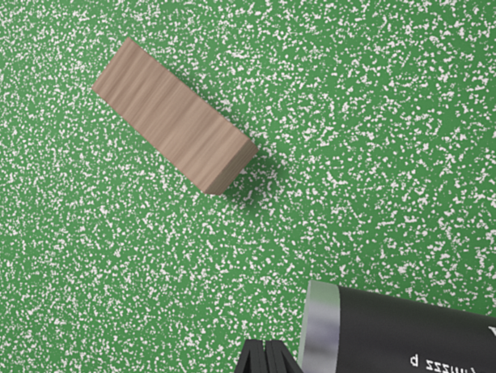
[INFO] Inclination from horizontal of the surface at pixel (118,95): 0 deg
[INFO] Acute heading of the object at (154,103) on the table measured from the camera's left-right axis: 41 deg
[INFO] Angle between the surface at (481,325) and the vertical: 19 deg
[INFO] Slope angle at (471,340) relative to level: 50 deg
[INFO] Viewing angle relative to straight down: 12 deg
